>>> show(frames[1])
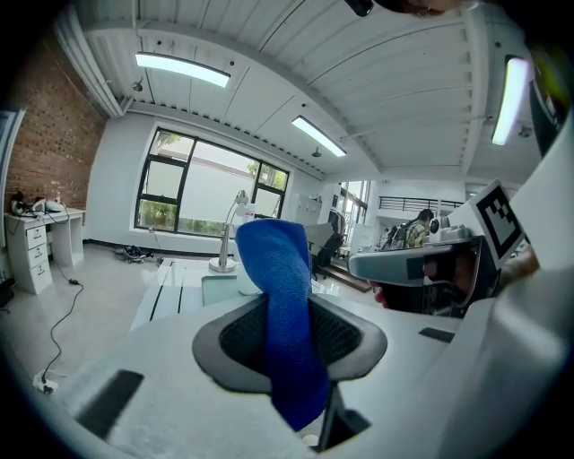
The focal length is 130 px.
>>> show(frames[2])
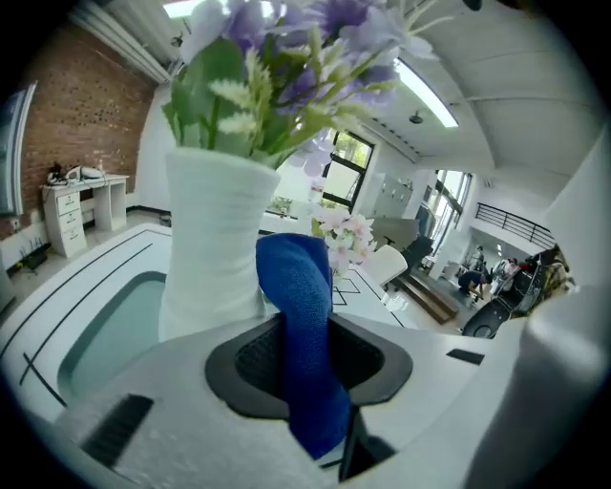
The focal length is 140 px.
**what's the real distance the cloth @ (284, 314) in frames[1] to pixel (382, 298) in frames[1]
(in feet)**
The real-world distance between the cloth @ (284, 314) in frames[1] and pixel (382, 298) in frames[1] is approximately 0.4 ft.

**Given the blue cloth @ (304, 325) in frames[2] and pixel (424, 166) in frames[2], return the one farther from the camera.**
Ranking the blue cloth @ (304, 325) in frames[2] and pixel (424, 166) in frames[2] by depth, the farther comes out as pixel (424, 166) in frames[2].

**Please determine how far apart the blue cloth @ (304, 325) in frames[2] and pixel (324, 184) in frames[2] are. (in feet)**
Pixel (324, 184) in frames[2] lies at a distance from the blue cloth @ (304, 325) in frames[2] of about 8.3 ft.

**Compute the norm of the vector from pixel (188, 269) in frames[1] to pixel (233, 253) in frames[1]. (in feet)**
The distance separating pixel (188, 269) in frames[1] and pixel (233, 253) in frames[1] is roughly 8.5 ft.

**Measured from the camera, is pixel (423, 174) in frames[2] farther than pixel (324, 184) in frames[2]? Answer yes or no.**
Yes

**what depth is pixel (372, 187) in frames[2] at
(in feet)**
Looking through the camera, pixel (372, 187) in frames[2] is about 8.8 ft away.

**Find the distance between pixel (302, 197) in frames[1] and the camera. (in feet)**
In camera coordinates, pixel (302, 197) in frames[1] has a depth of 11.4 ft.

